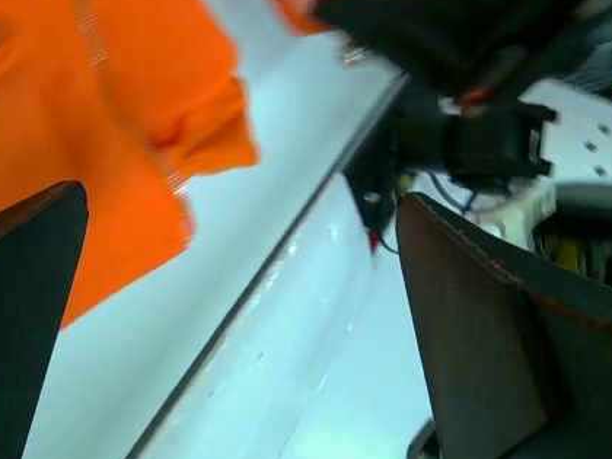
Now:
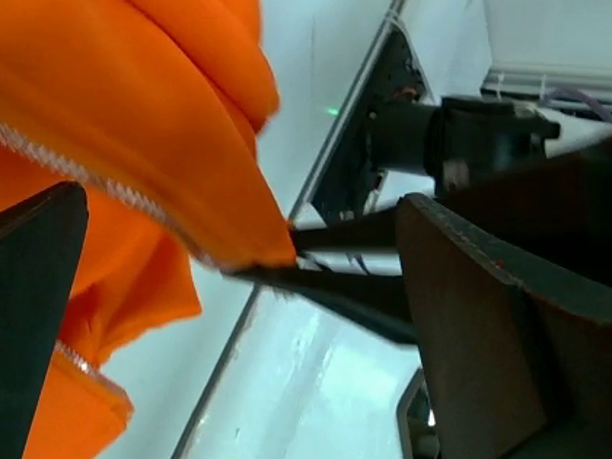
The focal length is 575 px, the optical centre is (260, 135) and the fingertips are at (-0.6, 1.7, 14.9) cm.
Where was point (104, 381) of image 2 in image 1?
[179, 198]
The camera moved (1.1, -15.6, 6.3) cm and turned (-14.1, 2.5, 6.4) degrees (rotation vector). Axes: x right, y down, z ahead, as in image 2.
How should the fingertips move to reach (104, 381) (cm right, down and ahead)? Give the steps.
In image 1: (179, 198)
Lens distortion: small
With the camera's turn undone = (179, 198) rotated by (14.1, -2.5, -6.4) degrees = (153, 66)
Parallax in y = 66 - 381 = -315 px
Pixels from centre = 66 - 135 = -69 px
Depth = (focal length * move down - pixels from centre * move ahead) / parallax = (575 * (-15.6) - (-69) * 6.3) / (-315) = (-8970 - (-434.7)) / (-315) = -8535.3 / (-315) = 27.1 cm
Right of the camera: about -7.5 cm
Down from the camera: about 11.7 cm
Offset = (right, down, depth) - fingertips = (-7.5, 11.7, 27.1) - (-0.6, 1.7, 14.9) = (-6.9, 10.0, 12.2) cm
Is that point where the fingertips would close? no
